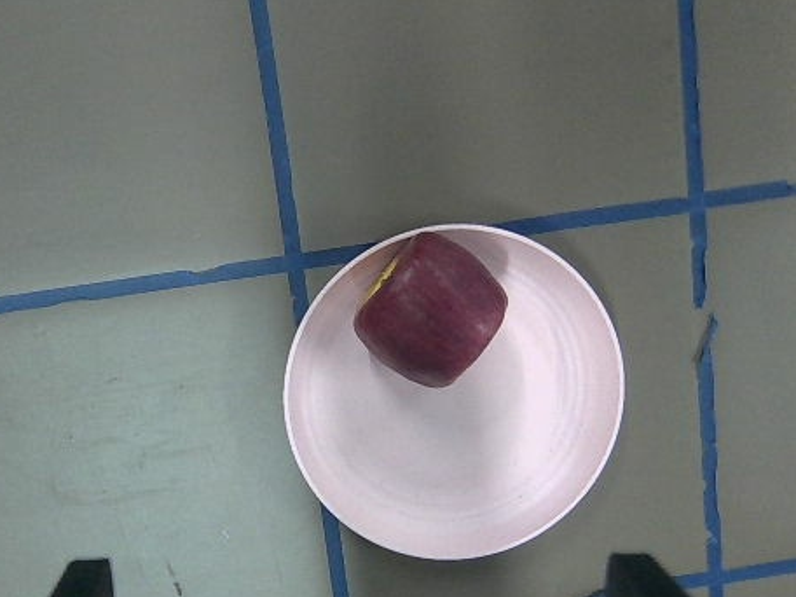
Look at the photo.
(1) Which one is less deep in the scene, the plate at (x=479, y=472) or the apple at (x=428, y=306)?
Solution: apple
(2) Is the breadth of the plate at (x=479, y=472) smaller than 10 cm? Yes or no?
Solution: no
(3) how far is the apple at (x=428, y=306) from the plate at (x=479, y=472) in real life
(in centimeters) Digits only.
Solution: 13.6
